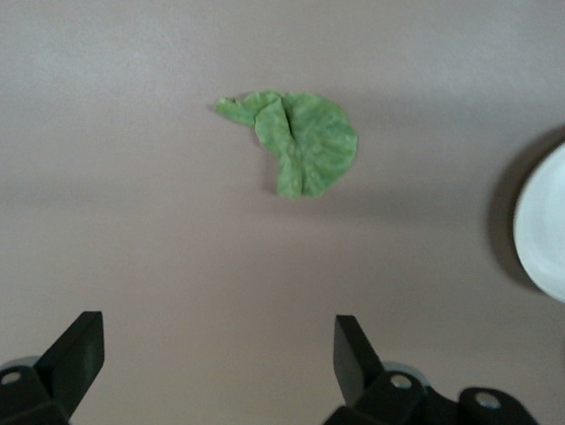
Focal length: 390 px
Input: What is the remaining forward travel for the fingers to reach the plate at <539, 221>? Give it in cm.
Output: 24.7 centimeters.
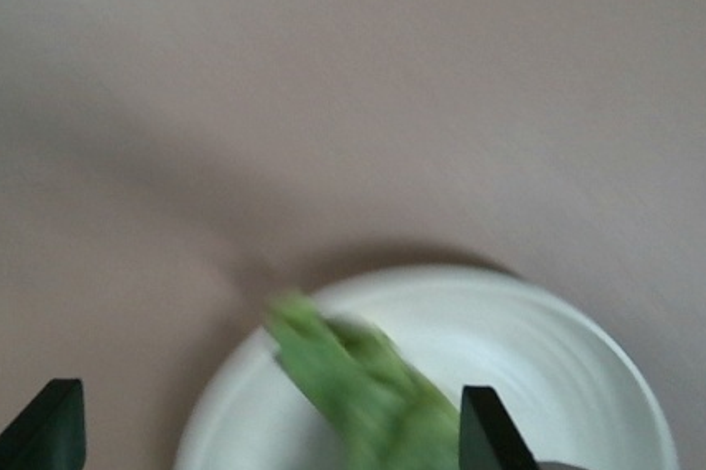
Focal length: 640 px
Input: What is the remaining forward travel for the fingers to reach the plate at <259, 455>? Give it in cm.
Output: 8.6 centimeters.
